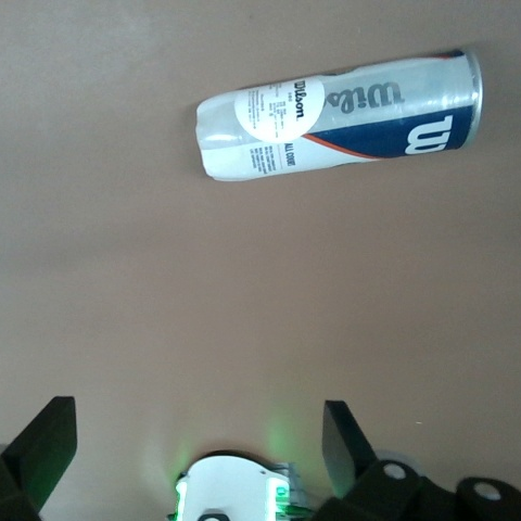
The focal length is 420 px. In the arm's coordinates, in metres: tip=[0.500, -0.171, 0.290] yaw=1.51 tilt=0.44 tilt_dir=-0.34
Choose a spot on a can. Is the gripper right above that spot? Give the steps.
Can: pixel (413, 105)
Spot straight below the gripper: (253, 181)
Error right in the image ≈ 0.120 m
Error up in the image ≈ 0.084 m
Image right, in the arm's axes = (cos(yaw), sin(yaw)) = (cos(1.51), sin(1.51)) = (0.061, 0.998)
Image up, in the arm's axes = (-sin(yaw), cos(yaw)) = (-0.998, 0.061)
Move = error right × image right + error up × image up = 0.120 × (0.061, 0.998) + 0.084 × (-0.998, 0.061) = (-0.077, 0.125) m
Target = tip + move = (0.500, -0.171) + (-0.077, 0.125) = (0.423, -0.046) m
Length of the move = √((-0.077)² + 0.125²) = 0.147 m
Lined up (within 0.02 m)? 0.147 ≥ 0.02, so no
